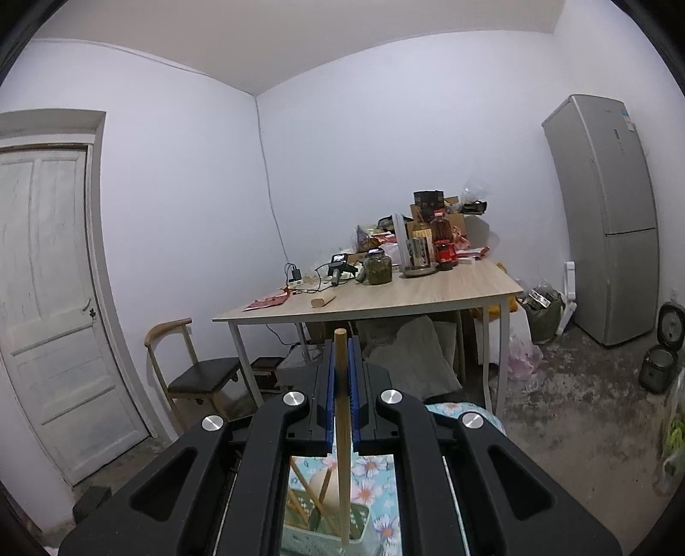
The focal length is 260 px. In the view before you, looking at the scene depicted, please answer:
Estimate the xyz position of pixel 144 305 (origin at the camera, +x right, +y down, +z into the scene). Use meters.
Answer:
(-1.098, 0.123, 1.186)

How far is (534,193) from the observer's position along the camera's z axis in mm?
1567

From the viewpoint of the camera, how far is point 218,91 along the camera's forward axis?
1815 mm

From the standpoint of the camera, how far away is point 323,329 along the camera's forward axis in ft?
5.759

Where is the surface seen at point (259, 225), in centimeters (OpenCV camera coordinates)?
(-71.4, -52.0, 224.0)

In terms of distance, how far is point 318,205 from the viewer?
2263 mm

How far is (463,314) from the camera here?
5.157 feet

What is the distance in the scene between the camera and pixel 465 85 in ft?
5.111

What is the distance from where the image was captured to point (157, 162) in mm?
1304

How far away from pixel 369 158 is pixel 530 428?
2167mm

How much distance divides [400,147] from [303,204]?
100.7cm

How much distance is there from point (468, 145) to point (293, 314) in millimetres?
1844

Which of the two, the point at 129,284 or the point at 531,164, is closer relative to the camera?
the point at 129,284

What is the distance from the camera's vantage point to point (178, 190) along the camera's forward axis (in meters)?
1.472

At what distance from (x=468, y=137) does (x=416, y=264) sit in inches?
53.23

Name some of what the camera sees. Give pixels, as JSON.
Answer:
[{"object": "chopstick", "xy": [341, 428]}]

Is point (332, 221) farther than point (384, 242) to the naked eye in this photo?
Yes

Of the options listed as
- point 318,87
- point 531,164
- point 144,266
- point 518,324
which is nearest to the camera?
point 144,266
